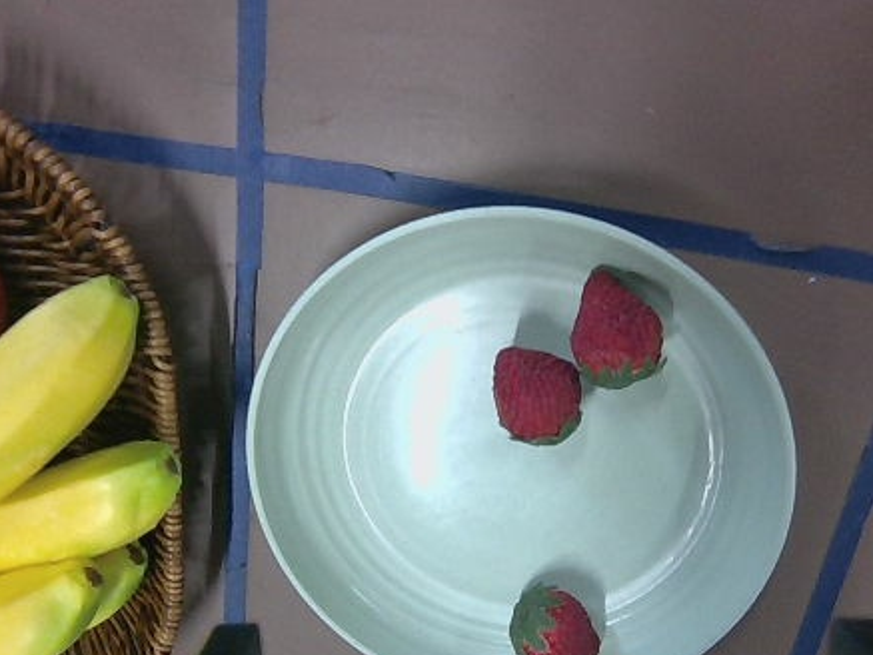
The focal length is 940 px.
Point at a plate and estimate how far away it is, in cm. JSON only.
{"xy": [408, 518], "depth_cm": 36.5}
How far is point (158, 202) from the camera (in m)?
0.34
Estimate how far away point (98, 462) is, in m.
0.32
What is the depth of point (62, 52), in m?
0.32
